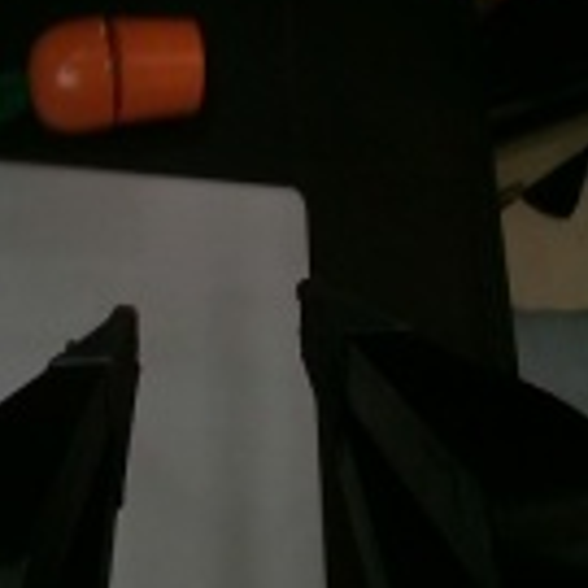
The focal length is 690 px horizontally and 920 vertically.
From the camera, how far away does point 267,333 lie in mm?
331

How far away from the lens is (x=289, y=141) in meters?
0.353

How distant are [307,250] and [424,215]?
0.235 ft

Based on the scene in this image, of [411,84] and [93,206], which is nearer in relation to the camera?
[93,206]

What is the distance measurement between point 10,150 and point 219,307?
0.365 ft

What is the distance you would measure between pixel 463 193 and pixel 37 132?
228 mm

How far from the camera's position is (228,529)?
309 mm

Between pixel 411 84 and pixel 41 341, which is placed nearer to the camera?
pixel 41 341

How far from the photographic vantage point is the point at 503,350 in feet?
1.247

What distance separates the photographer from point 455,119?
0.394 meters

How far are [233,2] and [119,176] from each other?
0.319ft

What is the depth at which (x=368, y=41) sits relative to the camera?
1.247 feet

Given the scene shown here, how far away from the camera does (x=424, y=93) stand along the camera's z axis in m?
0.388

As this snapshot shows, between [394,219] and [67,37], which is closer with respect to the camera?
[67,37]

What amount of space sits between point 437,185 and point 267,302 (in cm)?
11.3

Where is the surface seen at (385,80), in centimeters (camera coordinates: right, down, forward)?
(5.0, -8.9, 38.0)

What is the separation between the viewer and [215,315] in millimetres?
322

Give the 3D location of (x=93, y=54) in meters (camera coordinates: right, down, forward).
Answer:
(-0.088, -0.079, 0.287)

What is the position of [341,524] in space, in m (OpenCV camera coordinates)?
(0.021, 0.080, 0.331)

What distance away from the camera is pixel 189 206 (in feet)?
1.067

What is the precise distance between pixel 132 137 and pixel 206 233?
5.0 cm
